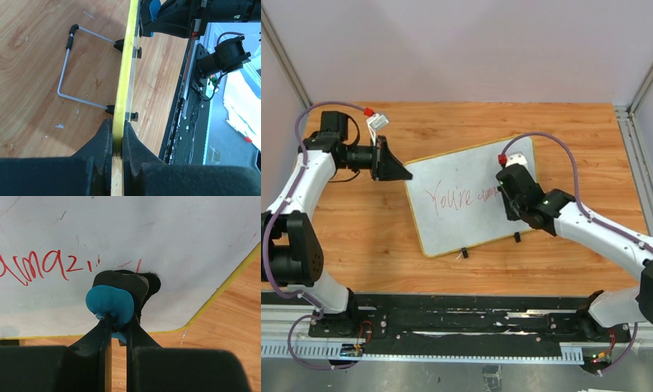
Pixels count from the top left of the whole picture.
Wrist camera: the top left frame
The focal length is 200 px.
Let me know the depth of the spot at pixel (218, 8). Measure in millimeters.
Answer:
about 292 millimeters
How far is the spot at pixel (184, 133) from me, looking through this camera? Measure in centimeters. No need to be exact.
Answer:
about 53 centimeters
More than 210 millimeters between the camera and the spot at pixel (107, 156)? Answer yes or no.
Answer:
no
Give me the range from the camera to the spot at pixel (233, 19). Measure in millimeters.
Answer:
about 302 millimeters
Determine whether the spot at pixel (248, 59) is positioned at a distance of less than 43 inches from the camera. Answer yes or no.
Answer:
yes
